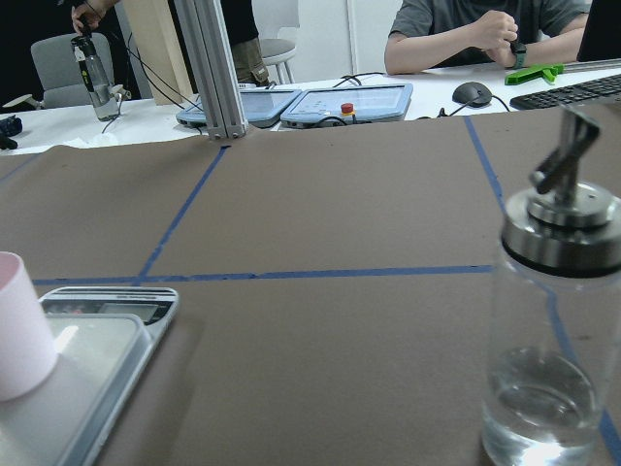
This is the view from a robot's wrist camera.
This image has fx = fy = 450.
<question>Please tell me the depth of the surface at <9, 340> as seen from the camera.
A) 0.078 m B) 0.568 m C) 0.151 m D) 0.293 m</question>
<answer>D)</answer>
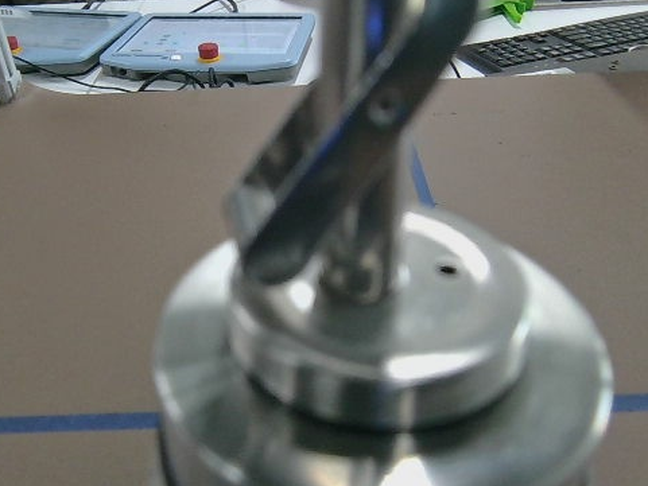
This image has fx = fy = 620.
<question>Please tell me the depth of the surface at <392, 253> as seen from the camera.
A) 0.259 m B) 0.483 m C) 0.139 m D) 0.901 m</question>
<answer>C)</answer>
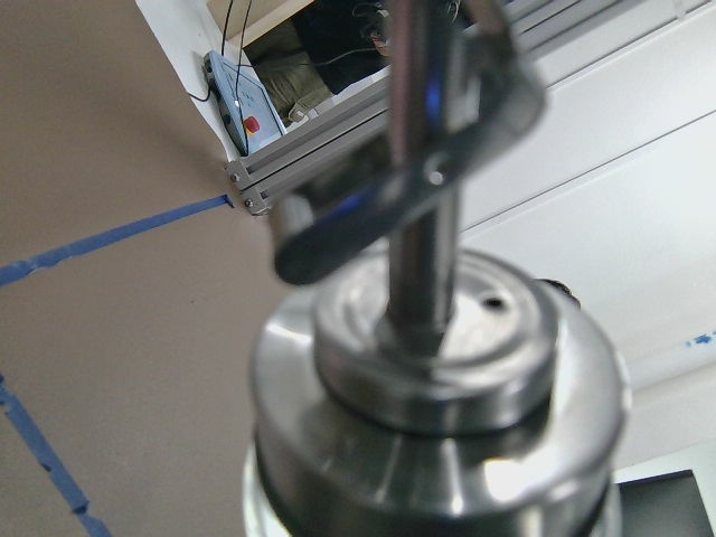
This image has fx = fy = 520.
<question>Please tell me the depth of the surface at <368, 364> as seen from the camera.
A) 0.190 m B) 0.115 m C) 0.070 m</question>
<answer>B)</answer>
